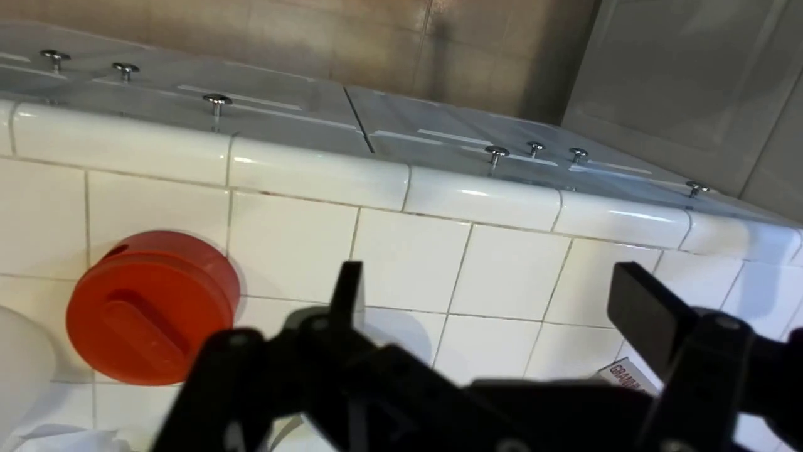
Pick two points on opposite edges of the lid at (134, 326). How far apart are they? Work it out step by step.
True size ≈ 11.7 cm
Endpoints: (95, 369), (191, 265)
Apparent size = sqrt((191 - 95)^2 + (369 - 265)^2) = 142 px
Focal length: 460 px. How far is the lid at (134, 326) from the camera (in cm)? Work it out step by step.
Distance from the camera = focal length * true size / apparent size = 460 * 11.7 / 142 = 37.9 cm
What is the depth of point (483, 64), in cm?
132.2
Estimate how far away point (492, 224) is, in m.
0.447
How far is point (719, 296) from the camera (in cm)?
53.2
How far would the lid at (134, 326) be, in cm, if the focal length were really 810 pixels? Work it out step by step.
Distance from the camera = focal length * true size / apparent size = 810 * 11.7 / 142 = 66.7 cm
